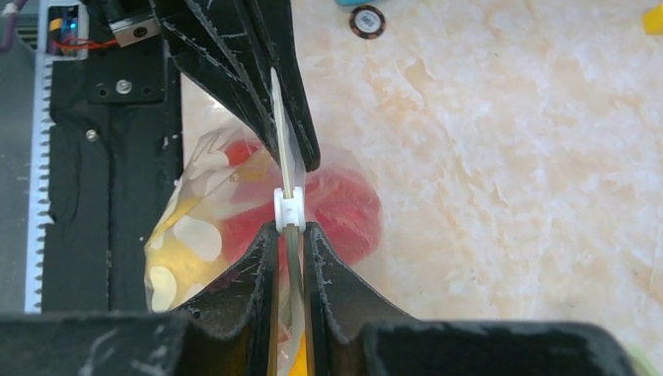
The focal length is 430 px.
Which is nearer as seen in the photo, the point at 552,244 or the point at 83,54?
the point at 83,54

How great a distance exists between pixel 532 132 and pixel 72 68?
468 mm

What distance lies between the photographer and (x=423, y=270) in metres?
0.412

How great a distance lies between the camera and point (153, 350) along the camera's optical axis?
0.031m

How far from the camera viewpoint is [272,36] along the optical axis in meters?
0.138

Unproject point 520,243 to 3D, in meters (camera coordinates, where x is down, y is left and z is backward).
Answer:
(0.054, -0.186, -0.435)

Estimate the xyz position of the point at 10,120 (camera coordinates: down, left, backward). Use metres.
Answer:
(-0.061, 0.292, -0.365)

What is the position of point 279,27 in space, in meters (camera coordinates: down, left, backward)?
(-0.053, 0.017, -0.138)

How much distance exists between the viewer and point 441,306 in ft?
1.338

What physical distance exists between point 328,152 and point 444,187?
12.1cm

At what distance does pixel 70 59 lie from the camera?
0.386 metres

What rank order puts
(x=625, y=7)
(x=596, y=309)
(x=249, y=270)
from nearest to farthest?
1. (x=249, y=270)
2. (x=596, y=309)
3. (x=625, y=7)

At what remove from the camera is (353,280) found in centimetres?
9.4

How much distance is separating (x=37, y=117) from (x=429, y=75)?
387mm

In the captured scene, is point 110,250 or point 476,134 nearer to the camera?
point 110,250

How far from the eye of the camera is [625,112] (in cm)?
48.9

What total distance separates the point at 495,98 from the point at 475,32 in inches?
3.13

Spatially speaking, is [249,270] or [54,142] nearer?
[249,270]

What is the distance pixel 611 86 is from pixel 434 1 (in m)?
0.222

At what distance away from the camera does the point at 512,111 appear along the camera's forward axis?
464mm

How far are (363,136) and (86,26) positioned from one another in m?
0.296

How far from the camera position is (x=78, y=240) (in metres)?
0.356

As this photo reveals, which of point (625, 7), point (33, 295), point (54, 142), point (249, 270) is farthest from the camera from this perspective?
point (625, 7)
